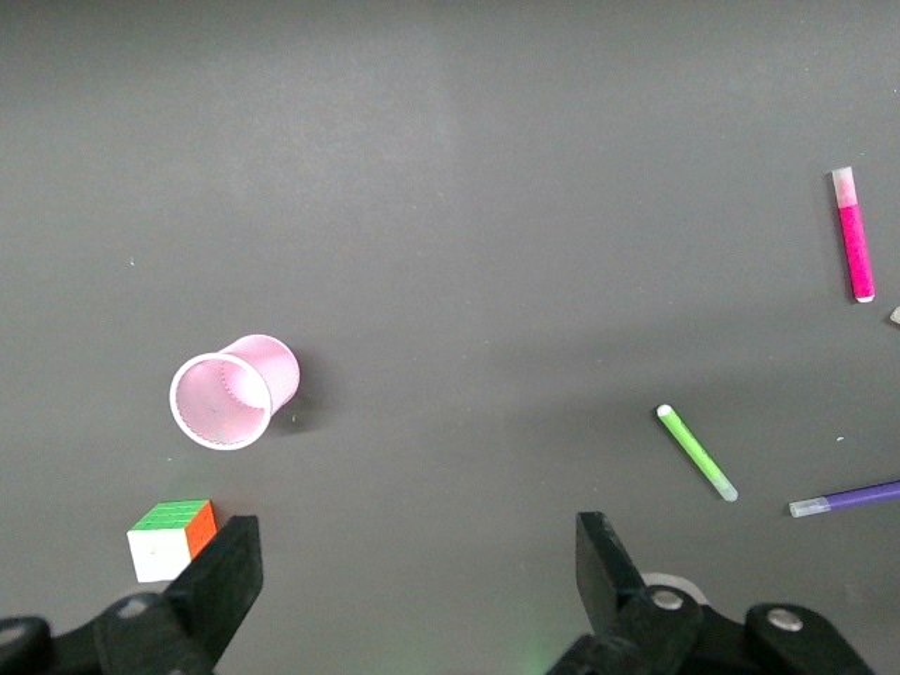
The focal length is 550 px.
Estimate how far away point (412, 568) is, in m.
0.621
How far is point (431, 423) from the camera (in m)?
0.582
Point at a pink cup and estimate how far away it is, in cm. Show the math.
Location: (227, 394)
Opposite edges: (177, 423), (297, 363)
Apparent size = √((297 - 177)² + (423 - 363)²) = 134 px
Physical size ≈ 12.5 cm
Depth = focal length · physical size / apparent size = 550 · 12.5 / 134 = 51.3 cm
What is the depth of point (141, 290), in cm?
55.8
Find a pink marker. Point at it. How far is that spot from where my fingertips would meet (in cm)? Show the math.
Where the fingertips would meet: at (420, 549), depth ≈ 16.4 cm
Pink marker: at (851, 217), depth ≈ 51.4 cm
Ahead = object depth - fingertip depth = 51.4 - 16.4 = 35.0 cm
Right of the fingertips ≈ 38.9 cm
Down from the fingertips ≈ -18.3 cm
Straight-line distance = √(ahead² + right² + down²) = √(35.0² + 38.9² + (-18.3)²) = 55.4 cm
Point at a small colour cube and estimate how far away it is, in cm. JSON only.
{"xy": [173, 533], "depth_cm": 55.1}
